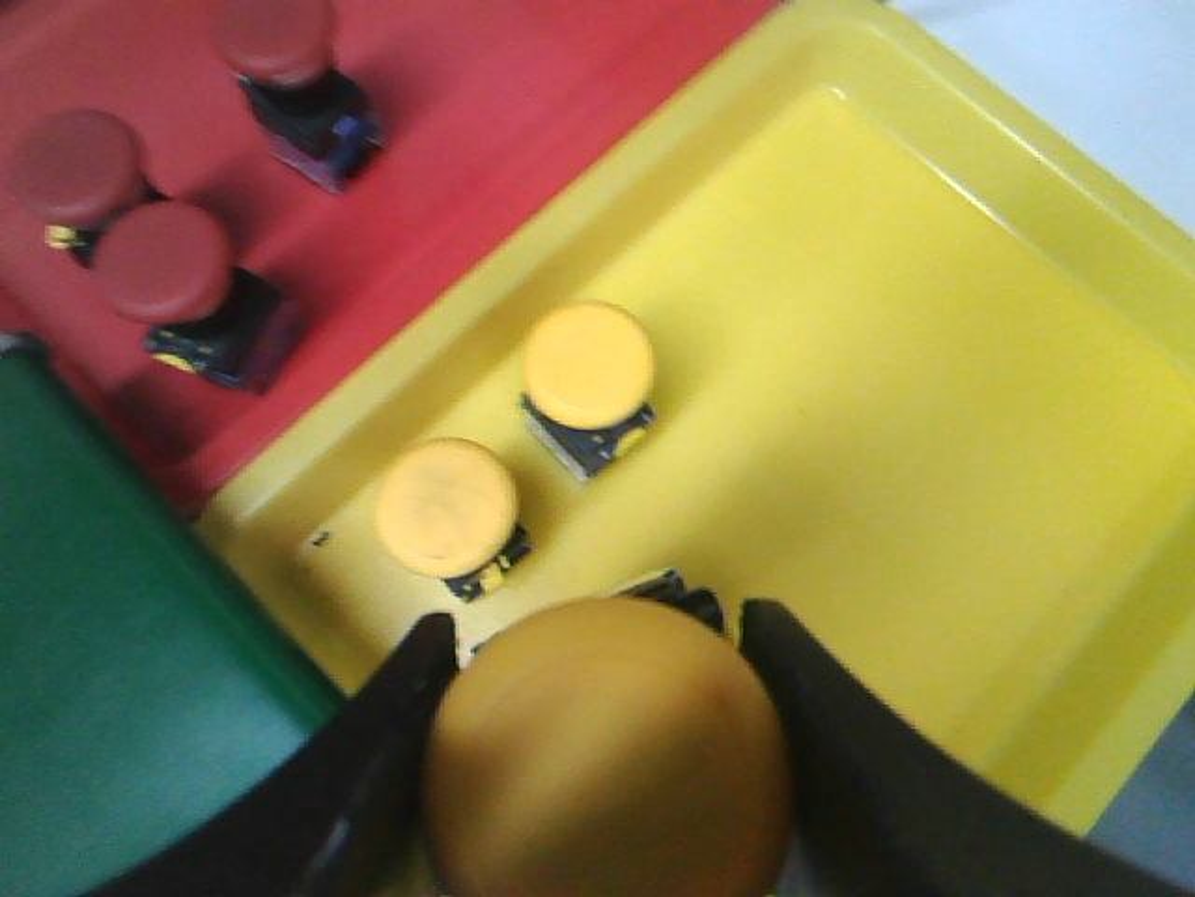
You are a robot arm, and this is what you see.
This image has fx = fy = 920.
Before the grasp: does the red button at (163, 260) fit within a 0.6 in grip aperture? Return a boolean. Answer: False
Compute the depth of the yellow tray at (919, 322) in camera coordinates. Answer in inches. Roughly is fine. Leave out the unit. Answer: 14
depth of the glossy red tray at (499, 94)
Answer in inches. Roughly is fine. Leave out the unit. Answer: 14
